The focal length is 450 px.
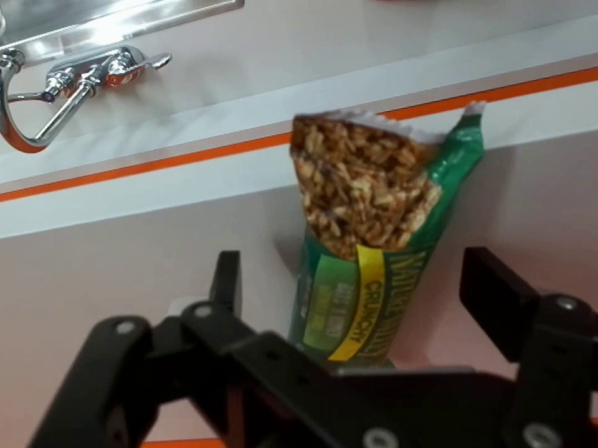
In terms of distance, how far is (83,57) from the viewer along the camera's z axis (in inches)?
24.74

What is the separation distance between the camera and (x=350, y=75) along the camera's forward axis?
2.127 ft

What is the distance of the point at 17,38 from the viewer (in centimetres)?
64.1

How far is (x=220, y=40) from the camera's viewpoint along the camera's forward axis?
62.6 cm

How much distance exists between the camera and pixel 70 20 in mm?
633

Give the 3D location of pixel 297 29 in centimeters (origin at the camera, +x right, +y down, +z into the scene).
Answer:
(-0.3, -26.5, 61.7)

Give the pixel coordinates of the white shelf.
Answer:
(81, 286)

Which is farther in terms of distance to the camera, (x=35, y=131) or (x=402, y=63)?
(x=35, y=131)

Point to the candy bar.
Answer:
[369, 192]

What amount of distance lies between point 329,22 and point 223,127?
0.20 meters

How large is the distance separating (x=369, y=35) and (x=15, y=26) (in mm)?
542

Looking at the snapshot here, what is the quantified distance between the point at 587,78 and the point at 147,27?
55.1 centimetres

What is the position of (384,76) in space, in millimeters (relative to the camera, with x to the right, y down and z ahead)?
(115, -201, 625)

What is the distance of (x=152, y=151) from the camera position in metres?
0.63

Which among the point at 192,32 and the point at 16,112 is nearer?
the point at 192,32

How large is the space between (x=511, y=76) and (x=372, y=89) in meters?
0.16

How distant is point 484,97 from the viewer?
22.29 inches

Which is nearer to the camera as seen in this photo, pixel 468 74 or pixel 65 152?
pixel 468 74

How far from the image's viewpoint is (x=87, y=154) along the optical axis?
0.67 meters
